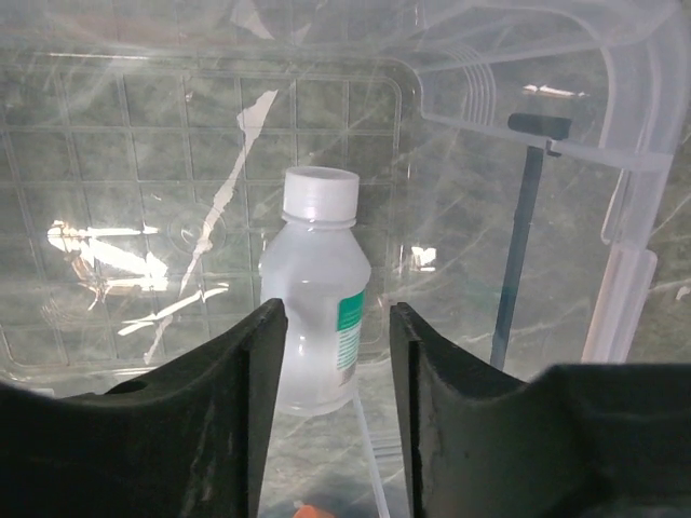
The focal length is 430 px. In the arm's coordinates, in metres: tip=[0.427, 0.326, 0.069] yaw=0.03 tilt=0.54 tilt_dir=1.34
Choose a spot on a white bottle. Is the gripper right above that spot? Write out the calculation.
White bottle: at (319, 270)
Where the gripper would land: (342, 295)
Gap right in the picture ≈ -0.008 m
Gap up in the picture ≈ 0.010 m
Picture right, in the arm's axes = (cos(yaw), sin(yaw)) = (cos(0.03), sin(0.03)) = (1.000, 0.030)
Picture up, in the arm's axes = (-sin(yaw), cos(yaw)) = (-0.030, 1.000)
Move = gap right × picture right + gap up × picture up = -0.008 × (1.000, 0.030) + 0.010 × (-0.030, 1.000) = (-0.008, 0.010) m
Goal = tip + move = (0.427, 0.326) + (-0.008, 0.010) = (0.419, 0.336) m
Length of the move = √((-0.008)² + 0.010²) = 0.013 m
Lined up (within 0.02 m)? 0.013 < 0.02, so yes
